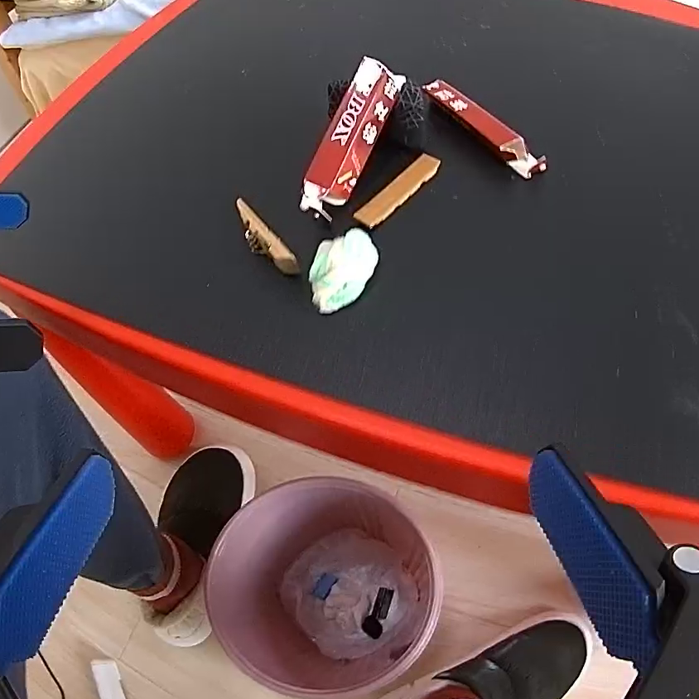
1. Check whether the width of the green-white wad at (342, 271) is under 0.08m.
yes
2. Which sits in front relative to the camera, the wooden clothespin at (266, 238) or the pink bin at (318, 682)?
wooden clothespin
3. What depth would a depth sensor at the camera report for the brown strip at (396, 190), in m? Digits only.
0.259
4. Can you measure the pink bin at (318, 682) to the long red box at (351, 139), in m? Digits only.
0.444
